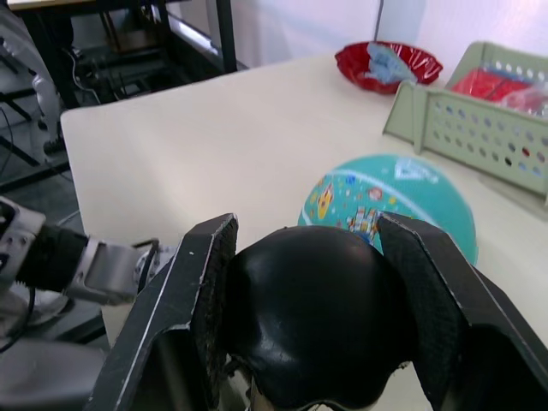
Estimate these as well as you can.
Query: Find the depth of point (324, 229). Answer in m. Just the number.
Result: 0.090
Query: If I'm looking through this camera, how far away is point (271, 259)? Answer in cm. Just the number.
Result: 8.0
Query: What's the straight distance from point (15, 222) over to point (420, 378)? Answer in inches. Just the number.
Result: 13.0
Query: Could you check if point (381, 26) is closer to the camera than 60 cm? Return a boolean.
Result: False
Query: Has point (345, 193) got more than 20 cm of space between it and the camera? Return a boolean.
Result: True
